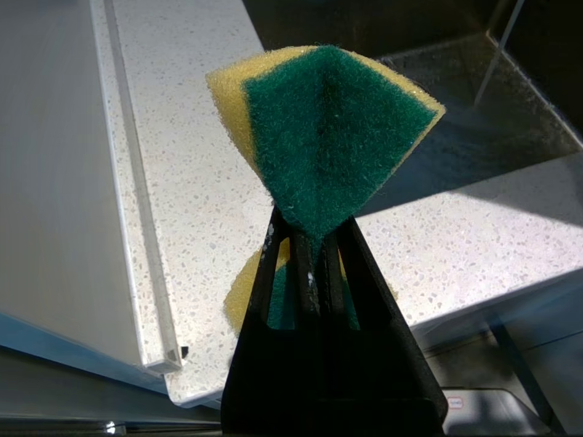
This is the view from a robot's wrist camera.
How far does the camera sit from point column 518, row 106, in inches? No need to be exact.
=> 27 in, roughly.
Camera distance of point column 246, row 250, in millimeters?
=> About 339 mm.
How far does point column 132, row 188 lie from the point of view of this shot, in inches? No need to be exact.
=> That's 13 in.
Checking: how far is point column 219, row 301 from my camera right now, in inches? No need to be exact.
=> I'd say 13 in.
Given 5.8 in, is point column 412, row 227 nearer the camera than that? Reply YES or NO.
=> NO
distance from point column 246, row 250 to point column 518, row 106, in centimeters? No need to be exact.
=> Looks like 59 cm.
